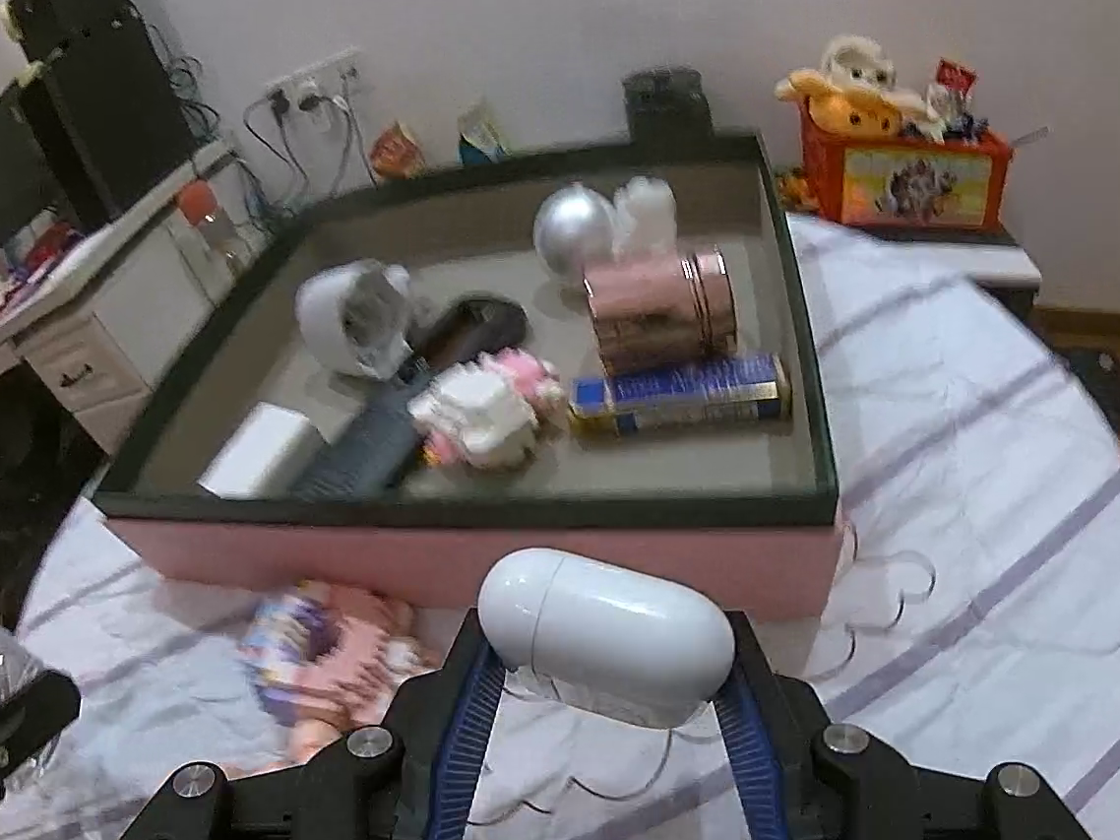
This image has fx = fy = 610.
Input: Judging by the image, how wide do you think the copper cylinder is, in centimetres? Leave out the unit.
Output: 5.1
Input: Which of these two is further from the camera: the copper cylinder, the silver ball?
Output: silver ball
